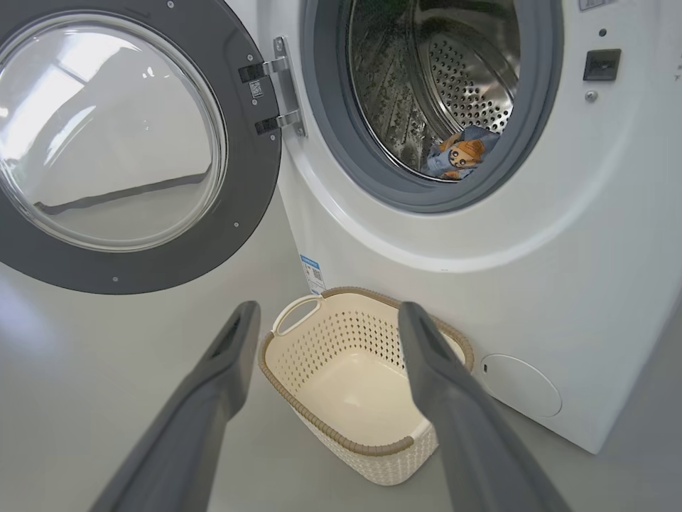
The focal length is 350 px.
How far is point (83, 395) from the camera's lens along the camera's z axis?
67.5cm

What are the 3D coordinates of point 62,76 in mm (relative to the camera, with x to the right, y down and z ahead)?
(-315, -204, 361)

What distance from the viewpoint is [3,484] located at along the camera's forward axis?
0.525 metres

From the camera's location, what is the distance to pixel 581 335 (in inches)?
14.06

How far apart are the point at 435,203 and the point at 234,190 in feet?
0.981

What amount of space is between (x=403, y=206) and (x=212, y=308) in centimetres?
59.4

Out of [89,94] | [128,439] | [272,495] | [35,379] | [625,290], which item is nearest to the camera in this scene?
[625,290]

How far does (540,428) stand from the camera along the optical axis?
48.2 centimetres

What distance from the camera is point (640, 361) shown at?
326mm

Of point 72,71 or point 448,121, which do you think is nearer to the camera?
point 72,71

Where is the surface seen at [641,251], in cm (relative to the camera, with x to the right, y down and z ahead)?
(23.7, -0.4, 28.1)

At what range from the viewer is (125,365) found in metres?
0.732

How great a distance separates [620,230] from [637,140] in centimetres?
7.2

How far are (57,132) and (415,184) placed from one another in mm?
449

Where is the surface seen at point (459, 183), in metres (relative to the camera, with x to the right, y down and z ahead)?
(0.132, -0.080, 0.393)

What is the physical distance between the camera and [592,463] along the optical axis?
1.439 feet

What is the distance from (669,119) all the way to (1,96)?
1.989 feet

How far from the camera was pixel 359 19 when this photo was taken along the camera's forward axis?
1.543 ft

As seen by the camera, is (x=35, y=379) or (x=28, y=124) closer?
(x=28, y=124)

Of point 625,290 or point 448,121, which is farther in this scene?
point 448,121

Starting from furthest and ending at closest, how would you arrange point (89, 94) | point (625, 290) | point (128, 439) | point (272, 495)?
point (128, 439) → point (272, 495) → point (89, 94) → point (625, 290)

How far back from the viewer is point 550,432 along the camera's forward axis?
0.475m

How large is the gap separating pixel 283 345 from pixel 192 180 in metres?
0.292
